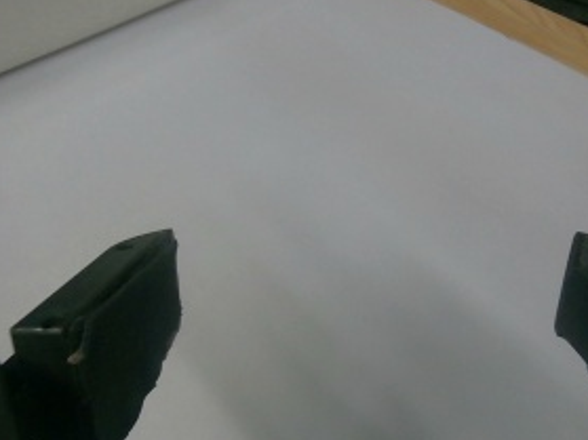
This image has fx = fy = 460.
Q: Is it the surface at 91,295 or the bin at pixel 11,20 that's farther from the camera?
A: The bin at pixel 11,20.
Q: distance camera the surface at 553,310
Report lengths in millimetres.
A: 221 mm.
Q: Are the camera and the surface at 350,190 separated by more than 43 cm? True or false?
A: False.
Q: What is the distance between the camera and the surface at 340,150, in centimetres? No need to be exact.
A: 29 cm.
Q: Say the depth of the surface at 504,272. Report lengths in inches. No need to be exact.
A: 9 in.
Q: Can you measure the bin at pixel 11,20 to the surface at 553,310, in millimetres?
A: 372 mm.
